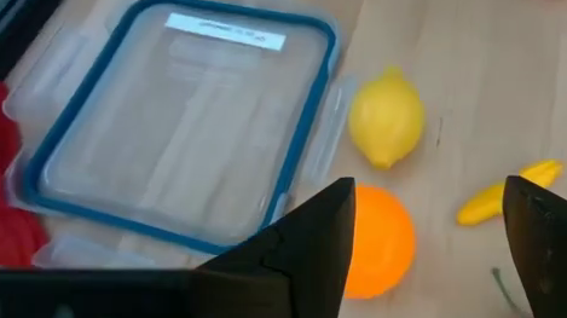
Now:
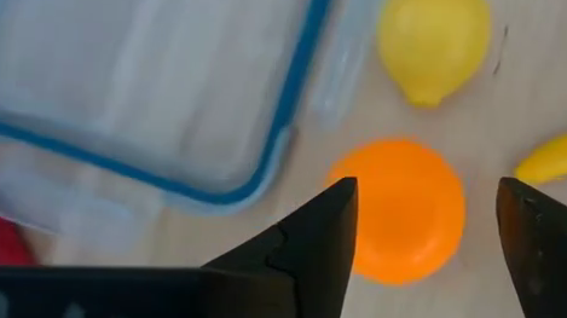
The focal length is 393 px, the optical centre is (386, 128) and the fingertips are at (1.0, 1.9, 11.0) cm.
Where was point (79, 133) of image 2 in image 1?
[126, 208]
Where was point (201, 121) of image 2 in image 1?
[221, 194]
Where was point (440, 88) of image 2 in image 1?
[392, 154]
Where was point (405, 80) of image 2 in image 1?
[367, 149]
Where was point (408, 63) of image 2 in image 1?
[369, 138]
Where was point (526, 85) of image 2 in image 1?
[459, 153]
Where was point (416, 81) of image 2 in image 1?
[373, 148]
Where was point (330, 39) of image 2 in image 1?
[316, 130]
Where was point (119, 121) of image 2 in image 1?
[158, 198]
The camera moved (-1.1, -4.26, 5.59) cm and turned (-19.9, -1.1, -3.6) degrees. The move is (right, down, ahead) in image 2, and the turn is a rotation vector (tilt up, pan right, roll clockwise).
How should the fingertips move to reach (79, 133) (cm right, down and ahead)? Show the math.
Match in image 1: (126, 208)
Lens distortion: small
Corrected for the turn = (126, 208) rotated by (19.9, 1.1, 3.6) degrees = (137, 54)
Disparity in y = 54 - 133 = -79 px
Pixels from centre = 54 - 128 = -74 px
Depth = (focal length * move down - pixels from centre * move ahead) / disparity = (393 * (-4.26) - (-74) * 5.59) / (-79) = (-1674.18 - (-413.66)) / (-79) = -1260.52 / (-79) = 16.0 cm
Right of the camera ~ -12.7 cm
Down from the camera ~ 0.2 cm
Offset = (right, down, depth) - fingertips = (-12.7, 0.2, 16.0) - (1.0, 1.9, 11.0) = (-13.7, -1.7, 5.0) cm
Between the fingers? no
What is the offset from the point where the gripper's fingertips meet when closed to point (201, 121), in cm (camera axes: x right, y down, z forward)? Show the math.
Match in image 1: (221, 194)
Lens distortion: small
Corrected for the turn = (221, 194) rotated by (19.9, 1.1, 3.6) degrees = (229, 46)
Disparity in y = 46 - 121 = -75 px
Pixels from centre = 46 - 128 = -82 px
Depth = (focal length * move down - pixels from centre * move ahead) / disparity = (393 * (-4.26) - (-82) * 5.59) / (-75) = (-1674.18 - (-458.38)) / (-75) = -1215.8 / (-75) = 16.2 cm
Right of the camera = (x - centre x) * depth / focal length = (201 - 386) * 16.2 / 393 = -7.6 cm
Down from the camera = (y - centre y) * depth / focal length = (121 - 128) * 16.2 / 393 = -0.3 cm
Offset = (right, down, depth) - fingertips = (-7.6, -0.3, 16.2) - (1.0, 1.9, 11.0) = (-8.6, -2.2, 5.2) cm
Between the fingers? no
